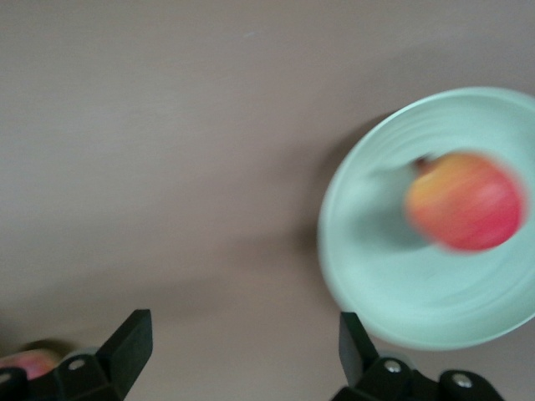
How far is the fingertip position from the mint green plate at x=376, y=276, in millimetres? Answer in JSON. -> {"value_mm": 171}
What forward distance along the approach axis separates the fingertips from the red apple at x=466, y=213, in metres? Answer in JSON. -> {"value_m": 0.068}
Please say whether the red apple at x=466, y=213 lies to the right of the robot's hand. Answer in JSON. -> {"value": true}
